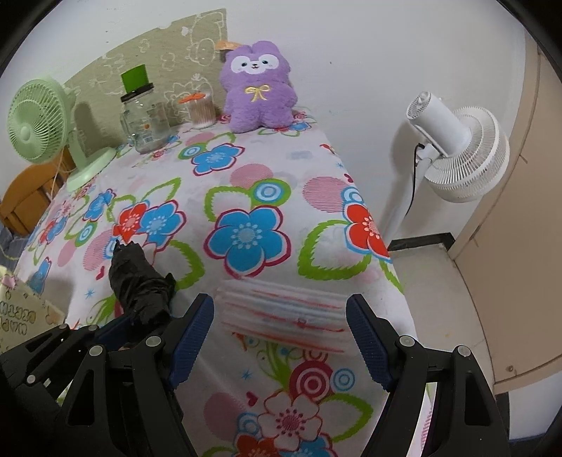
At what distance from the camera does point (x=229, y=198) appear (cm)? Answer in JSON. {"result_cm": 23.7}
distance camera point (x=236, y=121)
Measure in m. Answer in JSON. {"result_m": 0.339}
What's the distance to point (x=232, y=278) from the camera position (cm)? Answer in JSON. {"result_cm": 17.2}
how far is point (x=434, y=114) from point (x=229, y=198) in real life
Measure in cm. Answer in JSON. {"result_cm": 45.0}
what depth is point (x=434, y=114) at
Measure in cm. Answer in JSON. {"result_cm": 31.0}
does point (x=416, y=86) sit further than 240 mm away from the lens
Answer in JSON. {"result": true}
